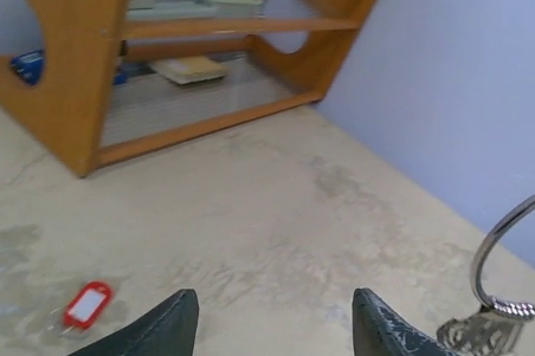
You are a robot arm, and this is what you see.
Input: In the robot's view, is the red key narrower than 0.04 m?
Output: yes
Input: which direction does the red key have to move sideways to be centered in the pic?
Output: right
